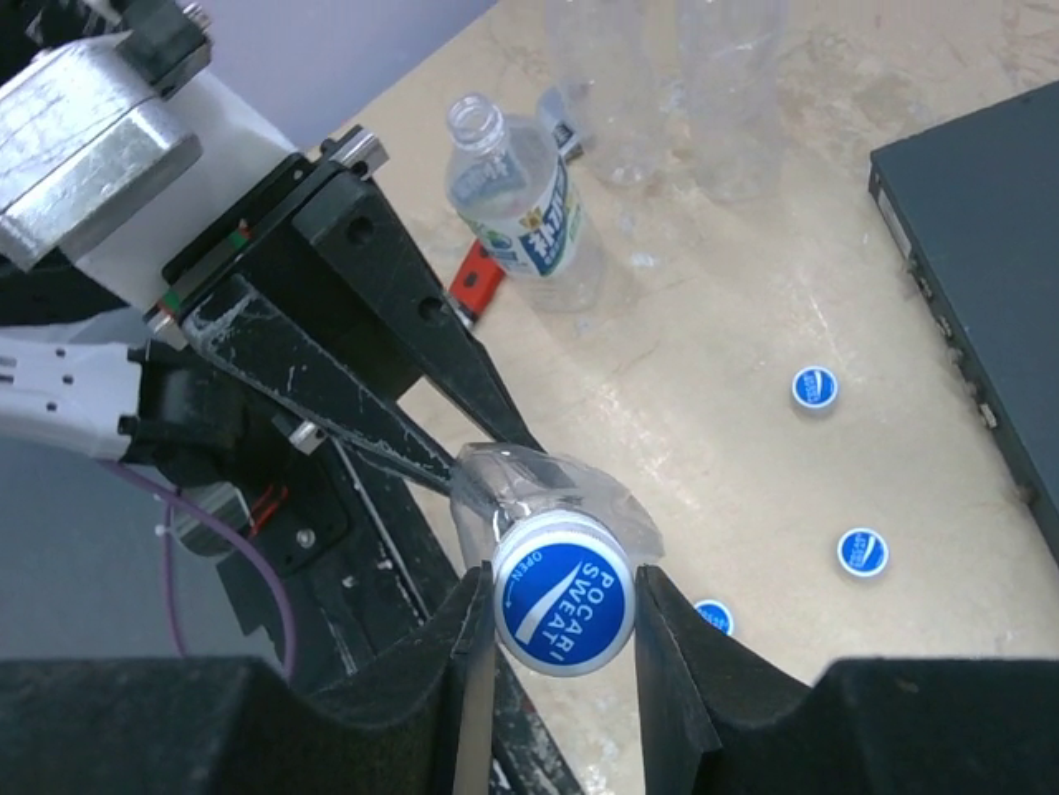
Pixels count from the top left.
In the camera image, which way should you move to go from the blue cap seen at (816, 385) toward the blue-and-white bottle cap seen at (563, 575), left or right?
A) right
B) left
Answer:
B)
If this image were a map with north pointing down, which of the blue-and-white bottle cap seen at (563, 575) or the labelled bottle seen at (515, 197) would lie further north?
A) the labelled bottle
B) the blue-and-white bottle cap
Answer:
B)
If a slot were cut just big enough for the labelled bottle seen at (515, 197) to pass through lying flat, could the blue-and-white bottle cap seen at (563, 575) also pass through it?
A) yes
B) no
Answer:
A)
If the image were displayed upside down on a monitor, which of the blue cap seen at (816, 385) or the labelled bottle seen at (515, 197) would a viewer see further down the screen?
A) the labelled bottle
B) the blue cap
Answer:
A)
If someone subtracted the length of the blue-and-white bottle cap seen at (563, 575) from the length of the labelled bottle seen at (515, 197) and got a positive number, did they make an error?
A) no
B) yes
Answer:
A)
Which of the labelled bottle seen at (515, 197) or the blue cap seen at (816, 385) would a right-to-left scan of the image pass over second?
A) the labelled bottle
B) the blue cap
Answer:
A)
